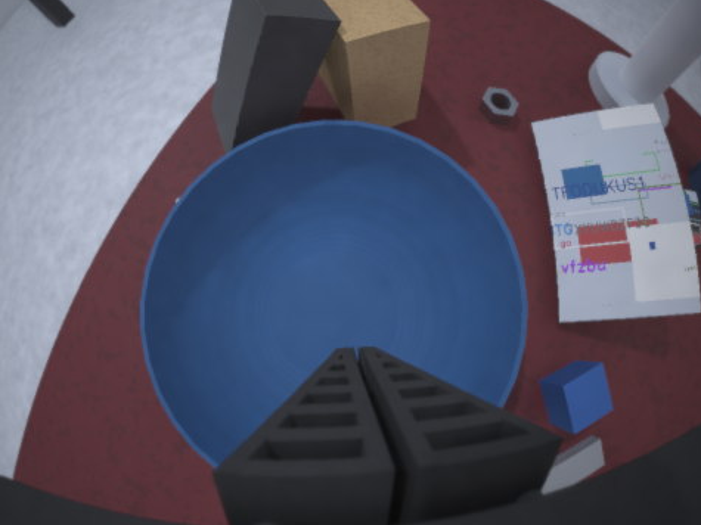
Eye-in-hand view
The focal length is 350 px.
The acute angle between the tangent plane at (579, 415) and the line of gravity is 89 deg.
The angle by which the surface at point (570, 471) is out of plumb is 90 deg.
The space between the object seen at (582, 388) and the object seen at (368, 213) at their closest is 0.050 meters.
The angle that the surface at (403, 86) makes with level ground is 90 deg.
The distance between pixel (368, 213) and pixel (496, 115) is 0.125 meters.
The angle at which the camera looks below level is 77 deg.
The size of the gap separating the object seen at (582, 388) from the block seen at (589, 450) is 0.026 meters.
